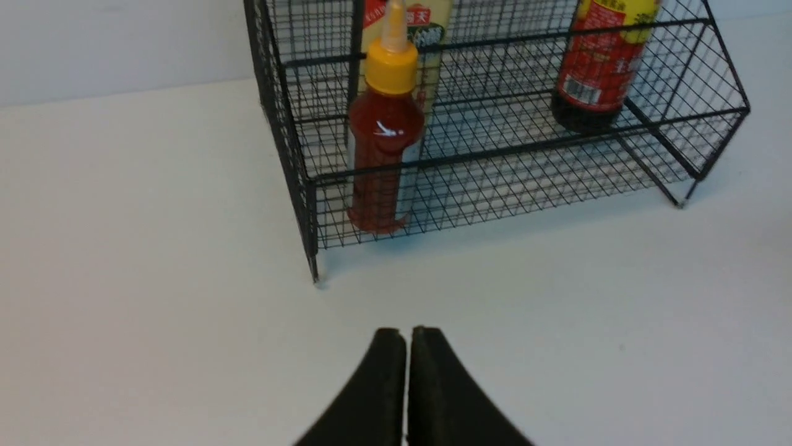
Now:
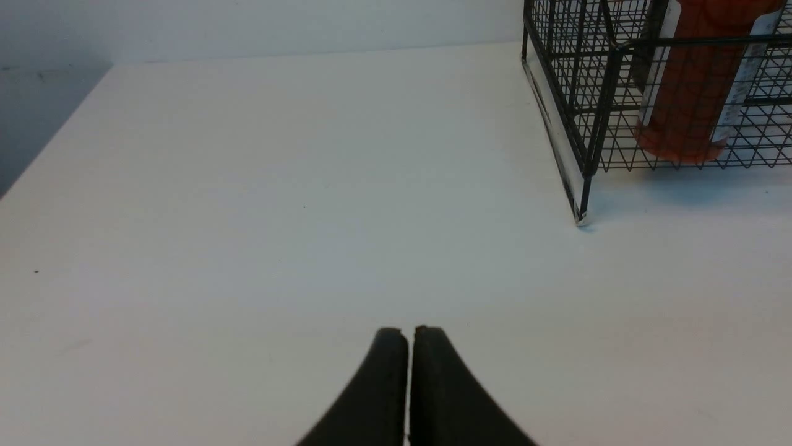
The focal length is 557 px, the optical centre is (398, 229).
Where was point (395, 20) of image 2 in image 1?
[129, 65]
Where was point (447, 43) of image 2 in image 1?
[189, 83]
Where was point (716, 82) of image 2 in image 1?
[390, 185]
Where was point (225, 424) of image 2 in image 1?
out of view
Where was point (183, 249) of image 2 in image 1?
out of view
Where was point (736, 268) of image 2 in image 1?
[421, 313]
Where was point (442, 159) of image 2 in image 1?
[187, 230]
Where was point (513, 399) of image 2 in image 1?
out of view
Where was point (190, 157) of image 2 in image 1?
out of view
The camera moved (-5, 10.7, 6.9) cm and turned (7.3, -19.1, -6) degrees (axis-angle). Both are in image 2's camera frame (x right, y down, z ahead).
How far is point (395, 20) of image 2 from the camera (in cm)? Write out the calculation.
In image 1: (129, 65)
Lens distortion: small
With the camera's turn undone = (129, 65) rotated by (-7.3, 19.1, 6) degrees = (349, 136)
Disparity in y = 136 − 20 = 116 px
Pixels from centre = 136 − 229 = -93 px
Depth = (focal length × move down − pixels from centre × move ahead) / disparity = (557 × 10.7 − (-93) × 6.9) / 116 = (5959.9 − (-641.7)) / 116 = 6601.6 / 116 = 56.9 cm
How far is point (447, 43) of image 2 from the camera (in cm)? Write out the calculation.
In image 1: (189, 83)
Lens distortion: small
With the camera's turn undone = (189, 83) rotated by (-7.3, 19.1, 6) degrees = (397, 154)
Disparity in y = 154 − 43 = 111 px
Pixels from centre = 154 − 229 = -75 px
Depth = (focal length × move down − pixels from centre × move ahead) / disparity = (557 × 10.7 − (-75) × 6.9) / 111 = (5959.9 − (-517.5)) / 111 = 6477.4 / 111 = 58.4 cm
